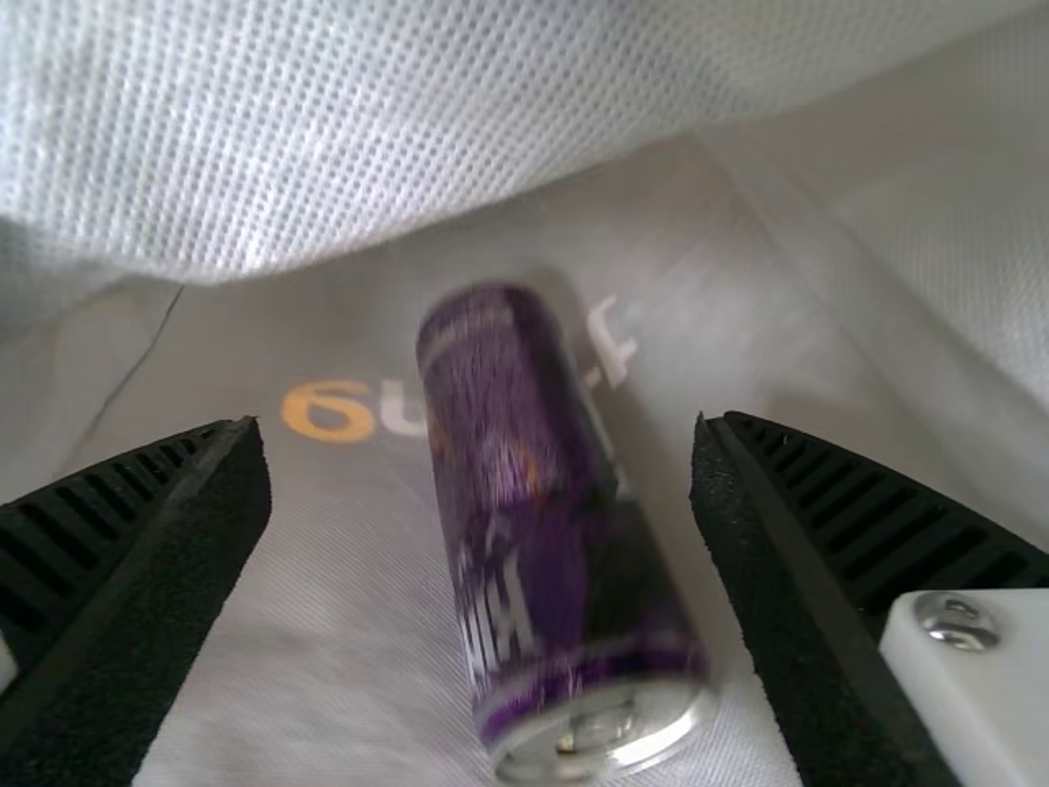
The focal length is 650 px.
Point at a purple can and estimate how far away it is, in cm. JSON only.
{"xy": [533, 509], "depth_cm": 15.7}
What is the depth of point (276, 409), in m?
0.264
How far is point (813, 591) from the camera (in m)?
0.072
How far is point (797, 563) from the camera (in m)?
0.077
